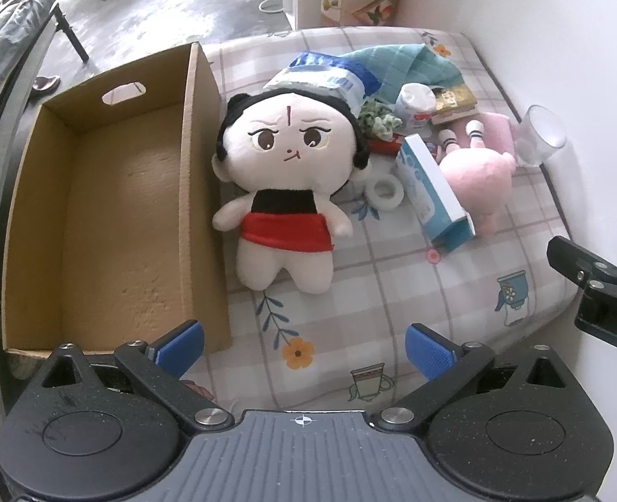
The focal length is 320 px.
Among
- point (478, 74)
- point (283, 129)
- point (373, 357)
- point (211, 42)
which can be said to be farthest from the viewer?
point (211, 42)

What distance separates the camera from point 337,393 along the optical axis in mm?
324

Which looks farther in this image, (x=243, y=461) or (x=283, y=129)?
(x=283, y=129)

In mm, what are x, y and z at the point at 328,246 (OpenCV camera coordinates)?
(19, -4, 304)

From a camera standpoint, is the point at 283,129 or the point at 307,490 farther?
the point at 283,129

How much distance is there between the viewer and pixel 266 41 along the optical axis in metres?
0.435

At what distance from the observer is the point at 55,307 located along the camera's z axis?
1.073 feet

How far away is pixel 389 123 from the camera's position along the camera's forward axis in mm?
352

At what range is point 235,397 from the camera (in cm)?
32.1

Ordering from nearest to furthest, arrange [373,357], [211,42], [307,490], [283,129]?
[307,490], [283,129], [373,357], [211,42]

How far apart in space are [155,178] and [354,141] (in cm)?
26.7

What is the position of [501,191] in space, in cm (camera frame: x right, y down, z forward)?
(22.3, -6.8, 31.0)

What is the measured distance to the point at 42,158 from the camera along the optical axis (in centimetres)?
32.1

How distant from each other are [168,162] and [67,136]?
0.690ft

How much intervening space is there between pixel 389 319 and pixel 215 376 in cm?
20.5

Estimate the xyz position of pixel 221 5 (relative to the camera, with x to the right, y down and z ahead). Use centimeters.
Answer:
(-38.3, -108.8, 104.1)

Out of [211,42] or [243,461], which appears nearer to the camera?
[243,461]

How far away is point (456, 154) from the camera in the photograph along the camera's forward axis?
329 mm

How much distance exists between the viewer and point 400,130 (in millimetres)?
389

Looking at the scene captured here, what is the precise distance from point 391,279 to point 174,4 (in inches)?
62.36

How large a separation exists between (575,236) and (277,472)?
0.531 m

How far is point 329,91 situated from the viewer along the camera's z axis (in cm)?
33.9

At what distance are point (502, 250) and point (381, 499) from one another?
1.293 feet
